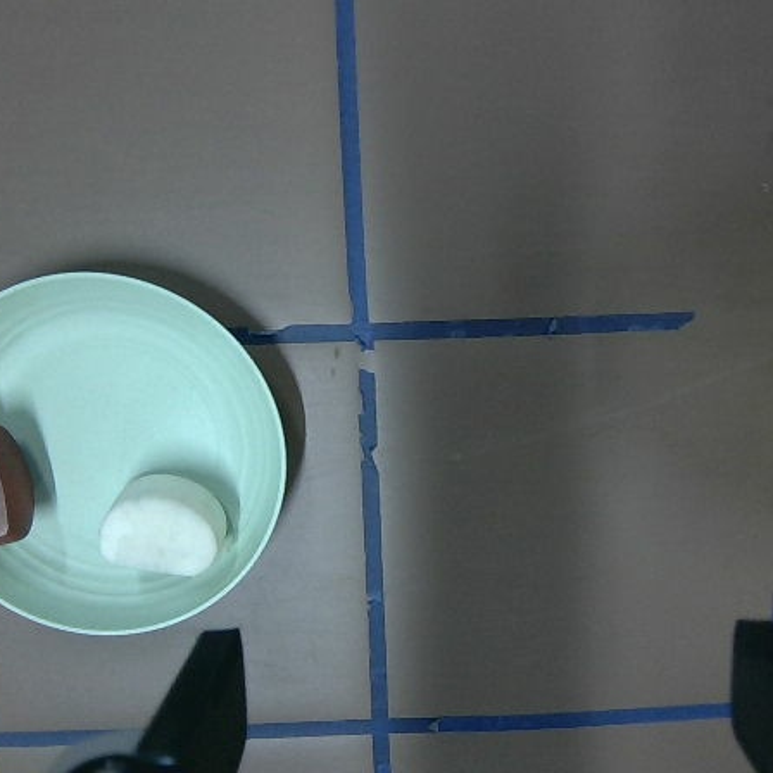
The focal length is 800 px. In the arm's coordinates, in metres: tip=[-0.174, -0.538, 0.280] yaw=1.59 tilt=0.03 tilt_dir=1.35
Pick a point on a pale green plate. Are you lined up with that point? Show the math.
Pale green plate: pixel (114, 383)
Spot straight below the gripper: (431, 401)
Gap right in the image ≈ -0.176 m
Gap up in the image ≈ 0.016 m
Image right, in the arm's axes = (cos(yaw), sin(yaw)) = (cos(1.59), sin(1.59)) = (-0.019, 1.000)
Image up, in the arm's axes = (-sin(yaw), cos(yaw)) = (-1.000, -0.019)
Move = gap right · image right + gap up · image up = -0.176 · (-0.019, 1.000) + 0.016 · (-1.000, -0.019) = (-0.013, -0.176) m
Target = tip + move = (-0.174, -0.538) + (-0.013, -0.176) = (-0.187, -0.714) m
Length of the move = √((-0.013)² + (-0.176)²) = 0.176 m
Lined up (within 0.02 m)? 0.176 ≥ 0.02, so no
